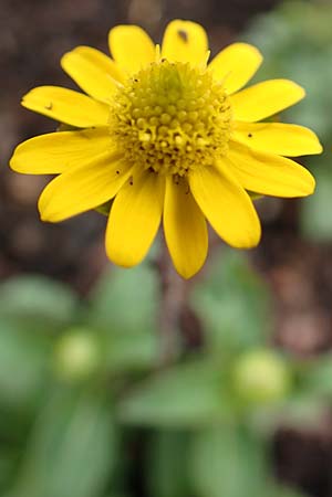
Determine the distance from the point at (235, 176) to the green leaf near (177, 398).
3.2 cm
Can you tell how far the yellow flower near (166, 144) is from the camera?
7.8 cm
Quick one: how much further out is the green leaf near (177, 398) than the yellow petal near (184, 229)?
2.8 cm
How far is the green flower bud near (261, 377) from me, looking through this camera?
10.7 cm
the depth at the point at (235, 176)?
8.0 cm
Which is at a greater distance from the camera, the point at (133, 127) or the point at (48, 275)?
the point at (48, 275)
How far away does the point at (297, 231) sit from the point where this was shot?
14.6 cm
